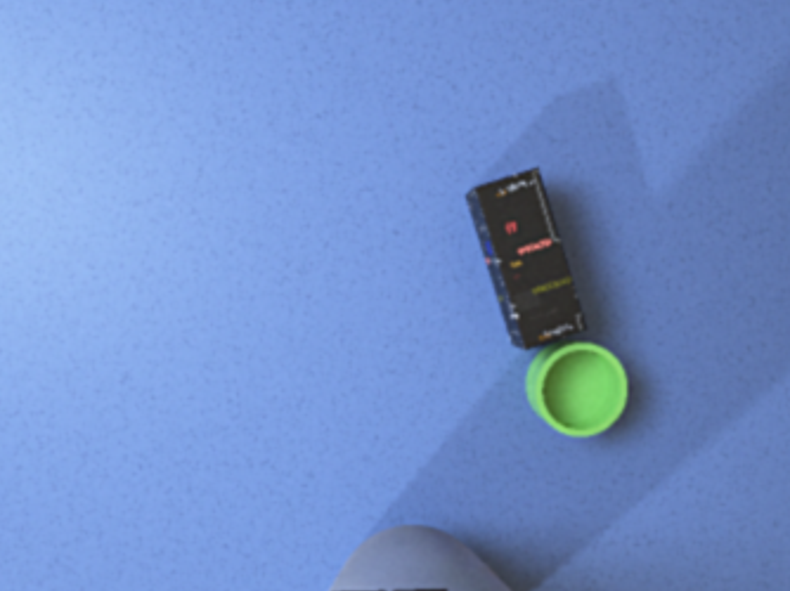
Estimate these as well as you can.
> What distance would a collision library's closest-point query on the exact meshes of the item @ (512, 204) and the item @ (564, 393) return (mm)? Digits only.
5
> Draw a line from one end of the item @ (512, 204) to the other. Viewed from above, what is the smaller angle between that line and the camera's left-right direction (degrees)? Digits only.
72
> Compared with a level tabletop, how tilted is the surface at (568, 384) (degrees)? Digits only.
0
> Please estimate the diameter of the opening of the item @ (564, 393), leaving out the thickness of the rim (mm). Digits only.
33
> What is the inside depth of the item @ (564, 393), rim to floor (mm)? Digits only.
17
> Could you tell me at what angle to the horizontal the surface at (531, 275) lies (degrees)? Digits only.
0
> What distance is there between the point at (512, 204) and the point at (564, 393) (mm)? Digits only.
87
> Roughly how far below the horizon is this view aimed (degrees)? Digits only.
88
